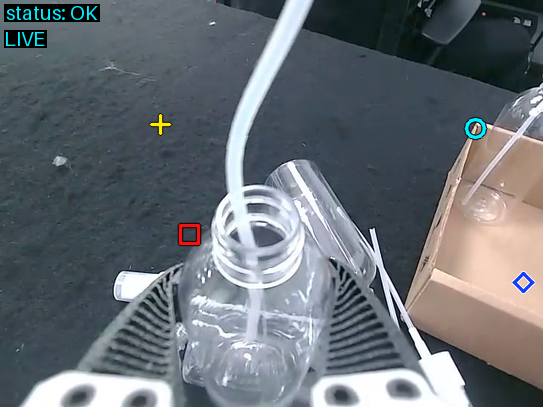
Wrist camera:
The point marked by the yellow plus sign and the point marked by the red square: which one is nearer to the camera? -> Going with the point marked by the red square.
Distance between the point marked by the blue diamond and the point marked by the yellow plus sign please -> My estimate is 29 cm.
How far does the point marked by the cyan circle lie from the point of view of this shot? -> Depth: 26 cm.
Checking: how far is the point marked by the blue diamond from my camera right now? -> I'd estimate 24 cm.
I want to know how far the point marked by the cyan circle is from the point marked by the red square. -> Estimated: 21 cm.
